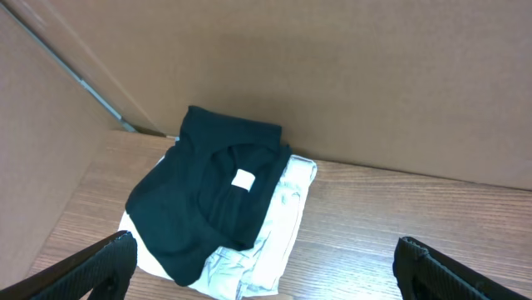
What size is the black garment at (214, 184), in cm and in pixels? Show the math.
Actual size ≈ 26.1 cm
Edge pixels: (161, 264), (257, 122)
Apparent size = √((257 − 161)² + (264 − 122)²) = 171 px
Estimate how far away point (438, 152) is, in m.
0.44
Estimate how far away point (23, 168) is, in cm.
44.8
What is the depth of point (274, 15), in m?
0.28
